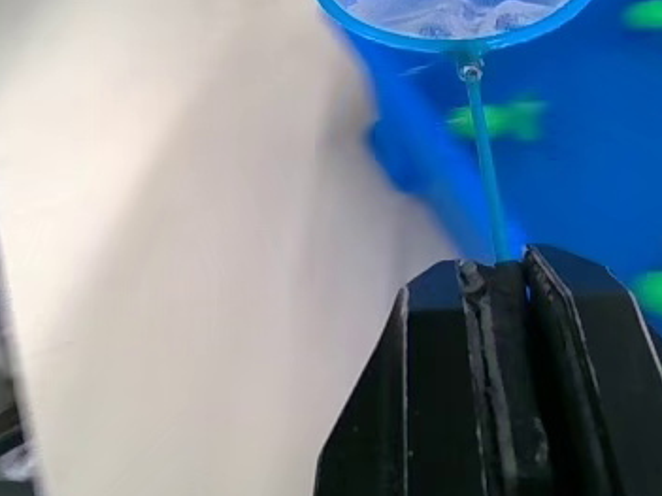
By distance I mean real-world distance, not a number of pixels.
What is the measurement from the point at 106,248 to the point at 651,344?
0.301 m

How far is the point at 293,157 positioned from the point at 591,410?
290mm

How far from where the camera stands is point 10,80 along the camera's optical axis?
1.380ft

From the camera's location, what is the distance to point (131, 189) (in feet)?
1.169

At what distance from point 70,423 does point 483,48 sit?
21.1 centimetres

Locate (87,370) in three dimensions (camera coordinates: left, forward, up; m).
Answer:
(0.093, 0.305, -0.047)

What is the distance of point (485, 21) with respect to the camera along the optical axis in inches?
6.83

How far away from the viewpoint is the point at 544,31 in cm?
17.6

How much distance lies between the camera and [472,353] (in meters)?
0.067

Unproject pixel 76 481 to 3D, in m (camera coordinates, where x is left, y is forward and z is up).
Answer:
(0.089, 0.279, -0.083)

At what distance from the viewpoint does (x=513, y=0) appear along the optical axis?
17.9 centimetres

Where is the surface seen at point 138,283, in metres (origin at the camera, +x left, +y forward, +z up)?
(0.078, 0.325, -0.015)

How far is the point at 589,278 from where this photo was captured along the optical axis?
7.7 centimetres

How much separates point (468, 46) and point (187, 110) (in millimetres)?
232

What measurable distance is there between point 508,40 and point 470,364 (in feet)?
0.413

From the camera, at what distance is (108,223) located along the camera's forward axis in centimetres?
34.8

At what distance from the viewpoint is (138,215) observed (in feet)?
1.137
